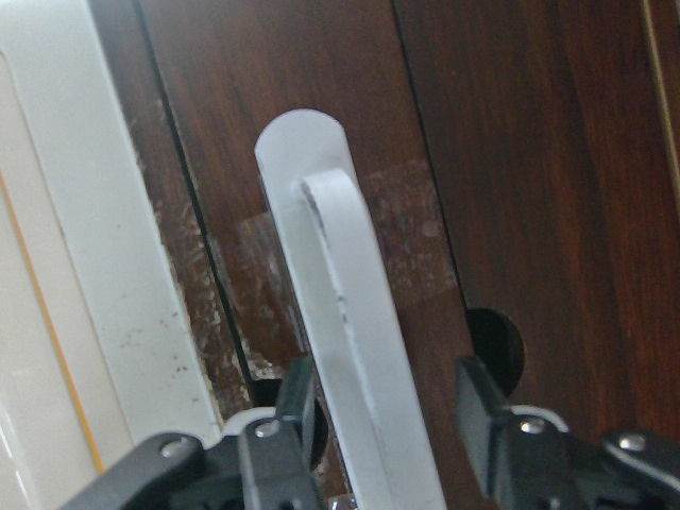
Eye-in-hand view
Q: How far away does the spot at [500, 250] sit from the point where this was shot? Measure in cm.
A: It's 18.1 centimeters away.
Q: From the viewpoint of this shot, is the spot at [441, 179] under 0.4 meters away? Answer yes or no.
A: yes
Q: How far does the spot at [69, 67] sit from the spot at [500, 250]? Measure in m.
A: Roughly 0.154 meters.
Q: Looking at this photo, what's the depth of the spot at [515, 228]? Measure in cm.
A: Close to 18.2 centimeters.
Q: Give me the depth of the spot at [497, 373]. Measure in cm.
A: It's roughly 18.5 centimeters from the lens.
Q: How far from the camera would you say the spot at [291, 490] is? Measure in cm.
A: That's 8.1 centimeters.
